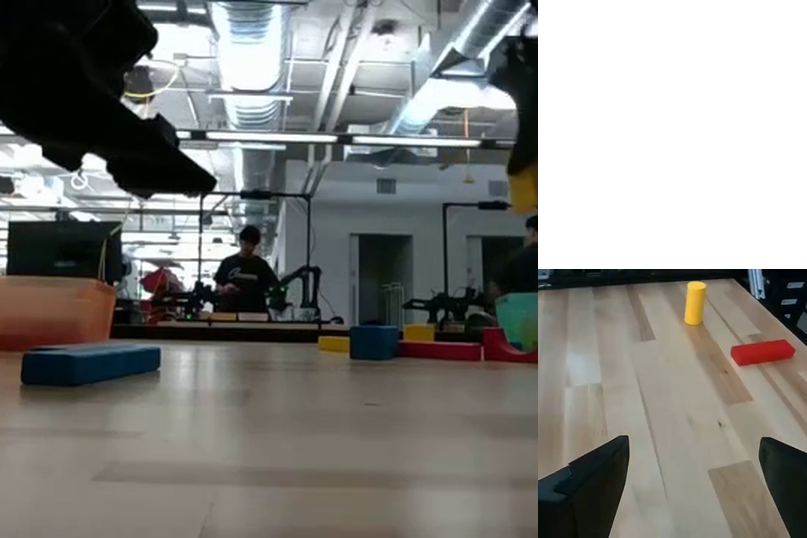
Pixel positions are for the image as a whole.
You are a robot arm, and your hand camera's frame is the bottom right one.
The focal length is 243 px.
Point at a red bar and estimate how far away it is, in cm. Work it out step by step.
Pixel: (763, 352)
Opposite edges: (731, 356), (794, 348)
Size in pixels = √((794 − 731)² + (356 − 348)²) = 64 px
Real size ≈ 9.6 cm
Distance from the camera = focal length × real size / size in pixels = 243 × 9.6 / 64 = 36.4 cm
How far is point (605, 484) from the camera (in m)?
0.078
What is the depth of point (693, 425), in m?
0.267
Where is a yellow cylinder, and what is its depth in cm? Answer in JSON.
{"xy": [694, 302], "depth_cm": 38.0}
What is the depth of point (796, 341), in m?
0.392
